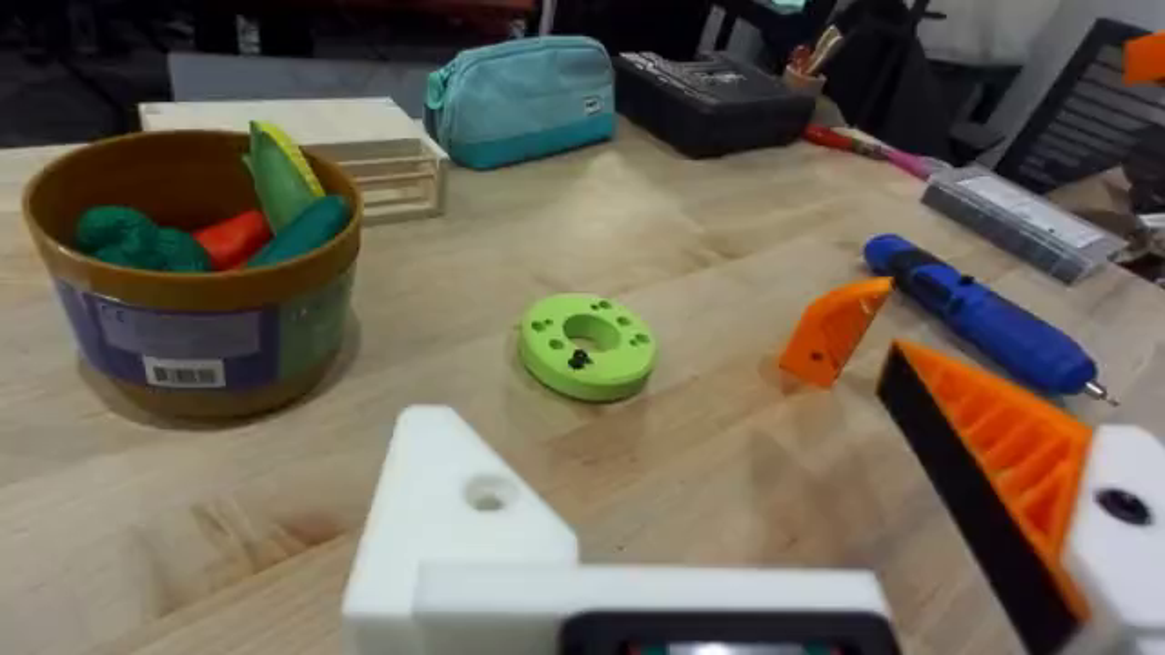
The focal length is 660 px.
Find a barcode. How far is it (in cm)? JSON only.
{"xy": [188, 373], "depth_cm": 29.7}
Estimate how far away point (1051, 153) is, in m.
1.698
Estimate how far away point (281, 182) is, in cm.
33.9
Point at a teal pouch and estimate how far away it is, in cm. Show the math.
Pixel: (519, 99)
Edges: (506, 42), (531, 157)
Apparent size = sqrt((531 - 506)^2 + (157 - 42)^2) = 118 px
True size ≈ 10.4 cm
Depth = focal length * true size / apparent size = 660 * 10.4 / 118 = 58.2 cm
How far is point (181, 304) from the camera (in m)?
0.270
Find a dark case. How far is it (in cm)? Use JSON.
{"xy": [710, 102], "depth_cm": 72.4}
